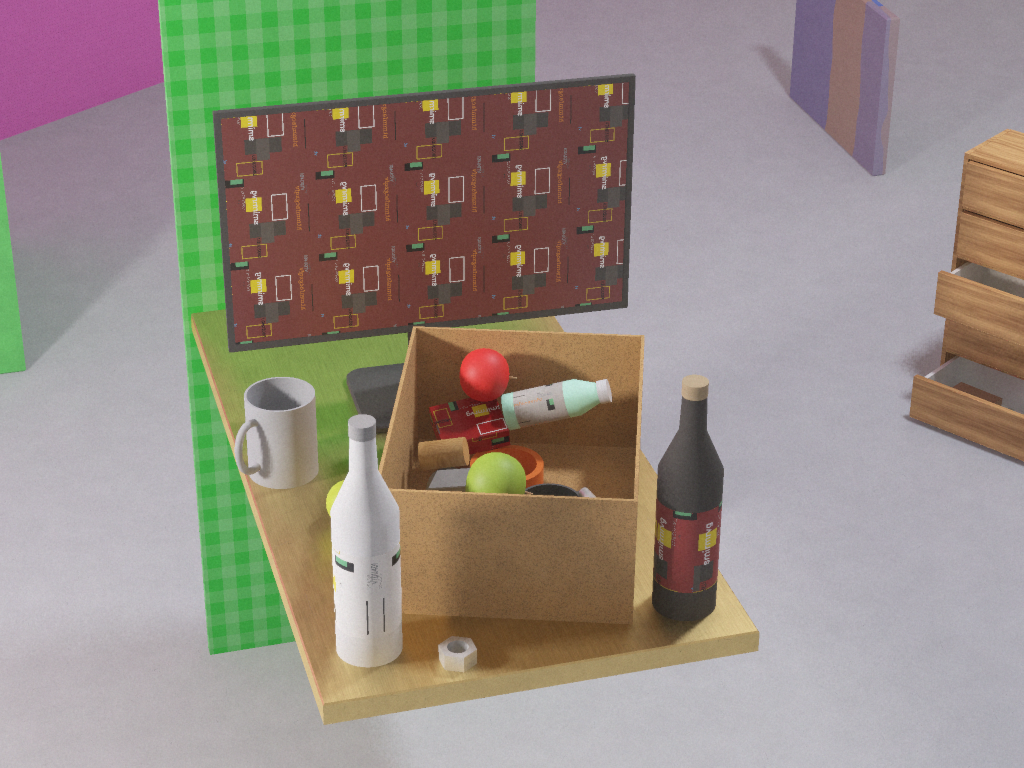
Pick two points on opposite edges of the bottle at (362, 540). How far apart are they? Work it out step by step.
Physical size ~ 7.4 cm
Opposite edges: (332, 541), (399, 539)
Size in pixels = sqrt((399 - 332)**2 + (541 - 539)**2) = 67 px
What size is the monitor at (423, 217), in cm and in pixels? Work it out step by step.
Physical size ~ 55.1 cm
Opposite edges: (221, 236), (630, 199)
Size in pixels = sqrt((630 - 221)**2 + (236 - 199)**2) = 411 px
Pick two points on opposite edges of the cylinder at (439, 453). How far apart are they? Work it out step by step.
Physical size ~ 6.3 cm
Opposite edges: (418, 456), (468, 450)
Size in pixels = sqrt((468 - 418)**2 + (456 - 450)**2) = 50 px
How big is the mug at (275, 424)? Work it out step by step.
Physical size ~ 14.5 cm
Opposite edges: (273, 377), (278, 488)
Size in pixels = sqrt((278 - 273)**2 + (488 - 377)**2) = 111 px
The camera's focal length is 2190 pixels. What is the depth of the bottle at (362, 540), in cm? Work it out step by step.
Distance from the camera = focal length * physical size / size in pixels = 2190 * 7.4 / 67 = 241.9 cm
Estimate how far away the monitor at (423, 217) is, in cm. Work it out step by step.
Distance from the camera = focal length * physical size / size in pixels = 2190 * 55.1 / 411 = 293.6 cm
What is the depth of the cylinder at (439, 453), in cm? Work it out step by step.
Distance from the camera = focal length * physical size / size in pixels = 2190 * 6.3 / 50 = 275.9 cm
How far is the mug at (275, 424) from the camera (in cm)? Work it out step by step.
Distance from the camera = focal length * physical size / size in pixels = 2190 * 14.5 / 111 = 286.1 cm
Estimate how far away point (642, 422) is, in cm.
419.3
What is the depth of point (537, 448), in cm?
289.9
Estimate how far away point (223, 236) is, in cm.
282.9
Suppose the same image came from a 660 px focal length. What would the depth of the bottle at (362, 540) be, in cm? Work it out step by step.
Distance from the camera = focal length * physical size / size in pixels = 660 * 7.4 / 67 = 72.9 cm
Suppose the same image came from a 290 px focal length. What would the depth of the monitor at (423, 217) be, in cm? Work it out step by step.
Distance from the camera = focal length * physical size / size in pixels = 290 * 55.1 / 411 = 38.9 cm
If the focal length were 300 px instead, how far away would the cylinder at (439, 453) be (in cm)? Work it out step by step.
Distance from the camera = focal length * physical size / size in pixels = 300 * 6.3 / 50 = 37.8 cm
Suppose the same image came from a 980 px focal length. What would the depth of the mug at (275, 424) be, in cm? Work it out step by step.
Distance from the camera = focal length * physical size / size in pixels = 980 * 14.5 / 111 = 128.0 cm
